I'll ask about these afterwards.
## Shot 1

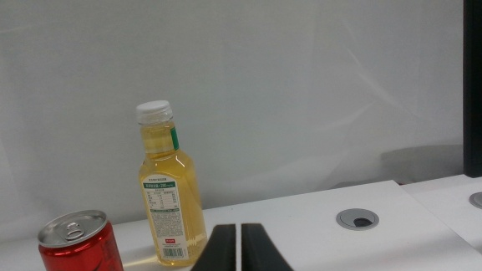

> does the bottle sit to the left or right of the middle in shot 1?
left
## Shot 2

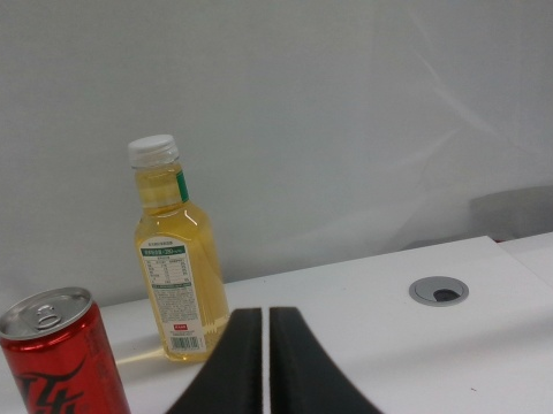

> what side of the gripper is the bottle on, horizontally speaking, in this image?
left
